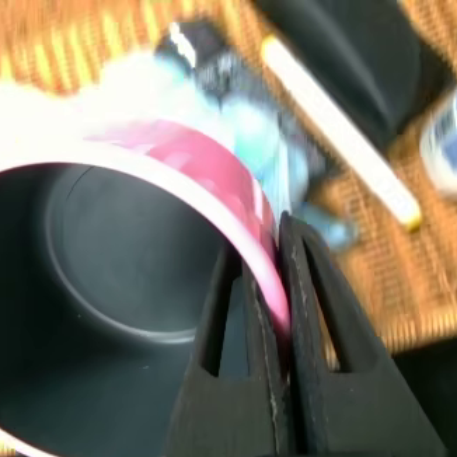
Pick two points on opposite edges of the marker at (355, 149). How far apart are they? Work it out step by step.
Real size ≈ 16.0 cm
Opposite edges: (262, 43), (419, 223)
Size in pixels = √((419 - 262)² + (223 - 43)²) = 239 px
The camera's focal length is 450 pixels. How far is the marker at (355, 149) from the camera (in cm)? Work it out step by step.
Depth = focal length × real size / size in pixels = 450 × 16.0 / 239 = 30.1 cm
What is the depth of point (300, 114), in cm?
29.8
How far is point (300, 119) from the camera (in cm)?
29.8
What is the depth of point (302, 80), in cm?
30.1
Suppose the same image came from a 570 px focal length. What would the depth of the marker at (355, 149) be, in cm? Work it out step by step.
Depth = focal length × real size / size in pixels = 570 × 16.0 / 239 = 38.2 cm
